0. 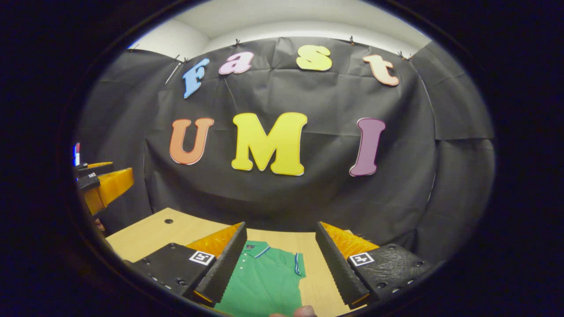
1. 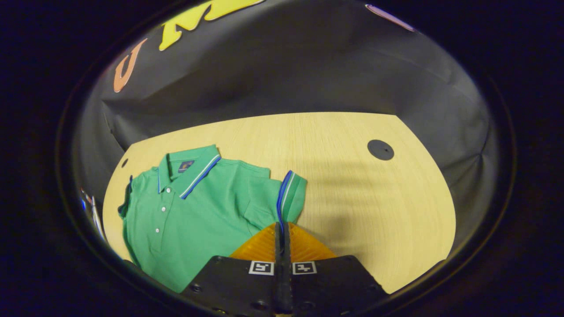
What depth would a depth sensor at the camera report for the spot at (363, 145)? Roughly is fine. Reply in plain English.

I'd say 0.23 m.

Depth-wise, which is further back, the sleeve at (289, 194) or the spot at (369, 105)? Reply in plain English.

It's the spot at (369, 105).

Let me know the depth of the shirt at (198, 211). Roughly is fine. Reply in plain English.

Around 0.17 m.

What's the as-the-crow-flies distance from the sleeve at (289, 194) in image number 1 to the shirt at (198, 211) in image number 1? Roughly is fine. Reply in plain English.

Around 0.14 m.

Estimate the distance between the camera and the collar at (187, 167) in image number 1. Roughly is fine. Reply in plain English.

Approximately 0.23 m.

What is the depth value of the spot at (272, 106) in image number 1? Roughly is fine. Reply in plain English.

0.33 m.

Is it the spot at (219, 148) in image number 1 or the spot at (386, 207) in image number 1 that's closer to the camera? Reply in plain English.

I'd say the spot at (386, 207) in image number 1.

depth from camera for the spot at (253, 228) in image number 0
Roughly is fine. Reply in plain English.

Depth: 0.69 m.

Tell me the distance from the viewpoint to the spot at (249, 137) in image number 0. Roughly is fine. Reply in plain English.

Depth: 0.65 m.

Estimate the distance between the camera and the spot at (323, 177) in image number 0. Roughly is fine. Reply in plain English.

About 0.62 m from the camera.

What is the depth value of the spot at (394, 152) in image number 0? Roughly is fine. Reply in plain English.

0.57 m from the camera.

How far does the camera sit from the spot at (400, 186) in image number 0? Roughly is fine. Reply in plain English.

The depth is 0.56 m.

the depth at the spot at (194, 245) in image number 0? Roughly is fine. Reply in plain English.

The depth is 0.08 m.

